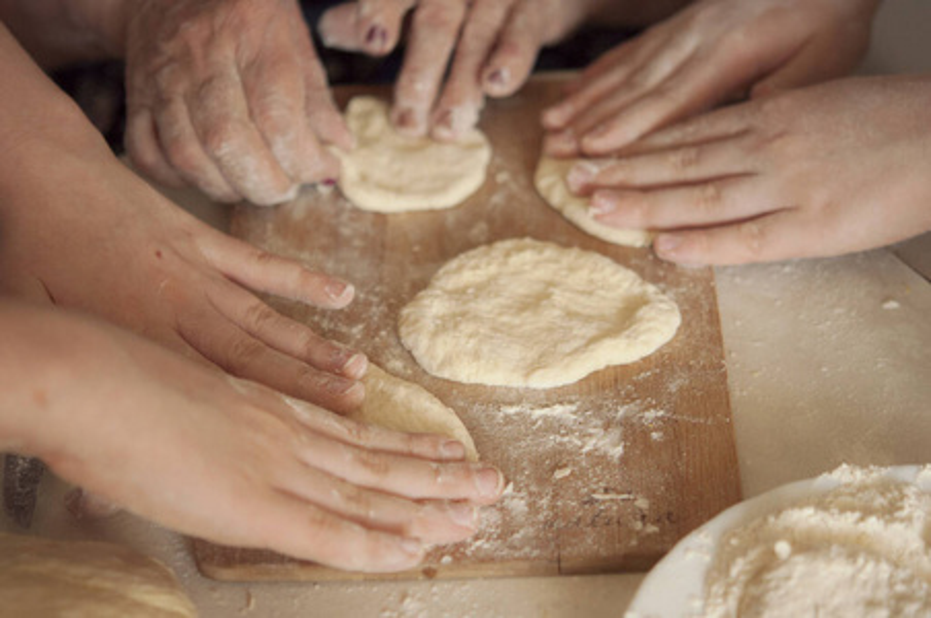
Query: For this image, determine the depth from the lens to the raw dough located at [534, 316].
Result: 25.5 inches
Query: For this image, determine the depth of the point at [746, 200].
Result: 26.3 inches
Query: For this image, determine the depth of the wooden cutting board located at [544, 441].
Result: 23.6 inches
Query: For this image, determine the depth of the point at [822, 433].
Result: 24.1 inches
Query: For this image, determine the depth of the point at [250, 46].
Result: 27.3 inches
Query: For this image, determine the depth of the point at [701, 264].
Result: 26.5 inches
